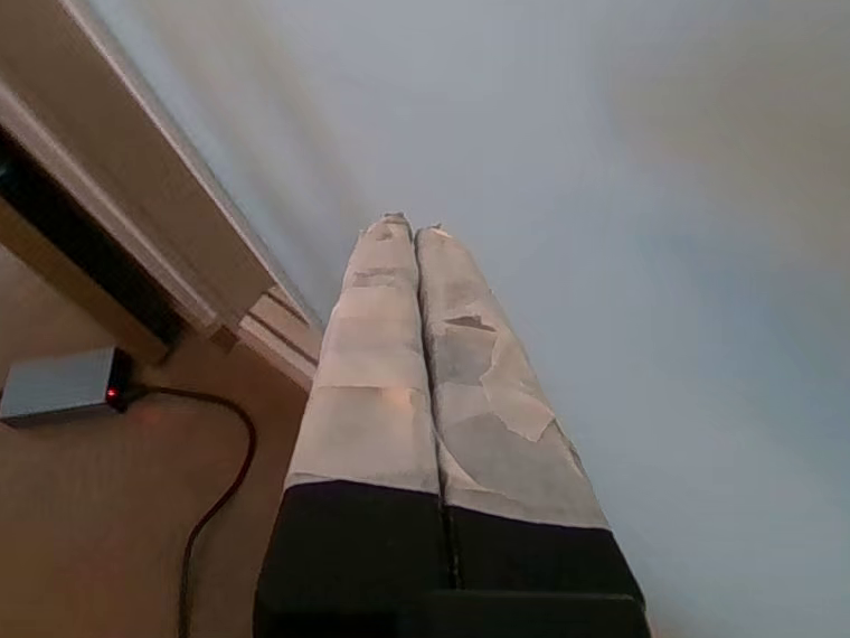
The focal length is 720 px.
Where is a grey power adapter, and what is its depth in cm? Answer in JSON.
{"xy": [64, 387], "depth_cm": 118.5}
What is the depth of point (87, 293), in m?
1.07
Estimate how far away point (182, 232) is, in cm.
98.5
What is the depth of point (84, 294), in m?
1.06
